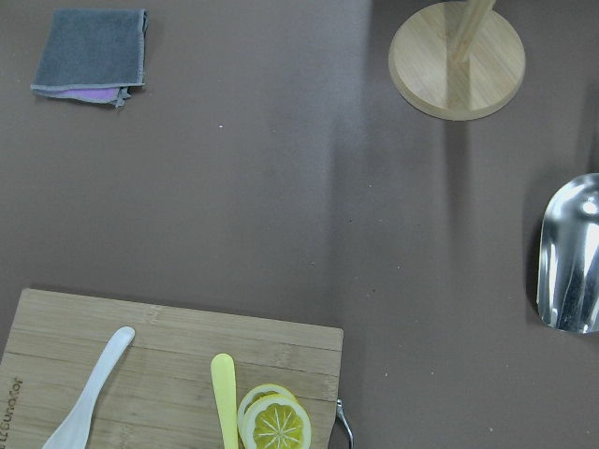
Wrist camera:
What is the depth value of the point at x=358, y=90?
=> It's roughly 49.5 cm from the lens.
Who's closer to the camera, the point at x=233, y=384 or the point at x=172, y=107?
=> Pretty sure it's the point at x=233, y=384.
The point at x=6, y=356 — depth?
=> That's 42.3 cm.
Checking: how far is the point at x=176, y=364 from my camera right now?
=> The point at x=176, y=364 sits about 40.9 cm away.
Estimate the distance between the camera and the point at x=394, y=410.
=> Looks like 40.1 cm.
